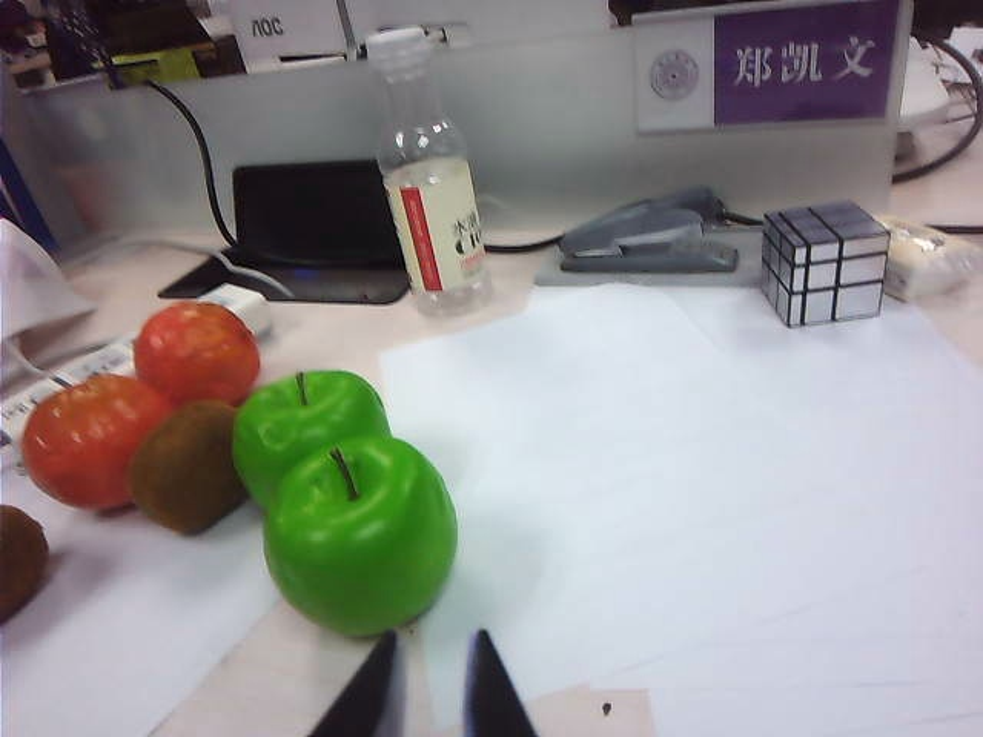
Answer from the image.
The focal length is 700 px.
**Question:** An arrow drawn on the photo from the grey stapler to the white power strip points which way horizontally, right or left?
**Answer:** left

**Question:** Working rightmost-first in the camera view, which should be grasped before the other, the kiwi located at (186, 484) or the grey stapler?
**Answer:** the grey stapler

